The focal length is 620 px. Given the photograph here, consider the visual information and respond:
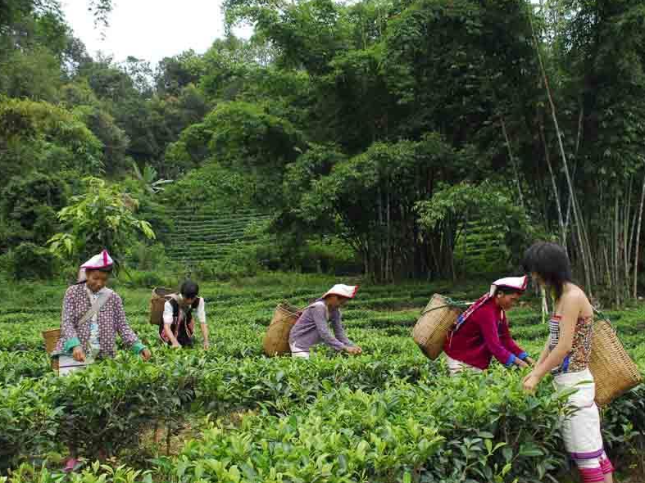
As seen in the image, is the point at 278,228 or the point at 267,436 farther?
the point at 278,228

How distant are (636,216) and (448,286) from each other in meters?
4.08

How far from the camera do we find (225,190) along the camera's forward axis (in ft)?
51.9

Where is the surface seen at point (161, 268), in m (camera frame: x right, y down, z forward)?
(-5.06, 0.86, 19.59)

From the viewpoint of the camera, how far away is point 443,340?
14.4ft

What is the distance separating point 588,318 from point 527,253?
447mm

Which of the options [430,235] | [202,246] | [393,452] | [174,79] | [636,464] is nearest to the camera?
[393,452]

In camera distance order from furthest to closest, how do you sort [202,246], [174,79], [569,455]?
[174,79] → [202,246] → [569,455]

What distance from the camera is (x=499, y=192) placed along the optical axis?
11324 mm

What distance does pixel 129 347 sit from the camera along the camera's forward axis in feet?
16.9

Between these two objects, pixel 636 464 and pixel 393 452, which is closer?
pixel 393 452

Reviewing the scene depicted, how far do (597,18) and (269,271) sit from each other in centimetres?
1169

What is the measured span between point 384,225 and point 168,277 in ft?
21.8

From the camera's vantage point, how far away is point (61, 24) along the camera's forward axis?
1505 cm

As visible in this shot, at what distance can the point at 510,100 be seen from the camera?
11693mm

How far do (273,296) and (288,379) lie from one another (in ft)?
32.7

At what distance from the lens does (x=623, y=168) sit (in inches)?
417

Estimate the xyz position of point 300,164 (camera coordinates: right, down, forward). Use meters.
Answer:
(-0.50, -1.74, 14.00)

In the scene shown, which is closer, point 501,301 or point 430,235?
point 501,301

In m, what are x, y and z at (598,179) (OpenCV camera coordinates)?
(4.97, -1.11, 11.19)

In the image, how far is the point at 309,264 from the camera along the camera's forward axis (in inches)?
775

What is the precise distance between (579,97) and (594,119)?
1.58ft

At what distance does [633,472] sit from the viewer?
4015 millimetres
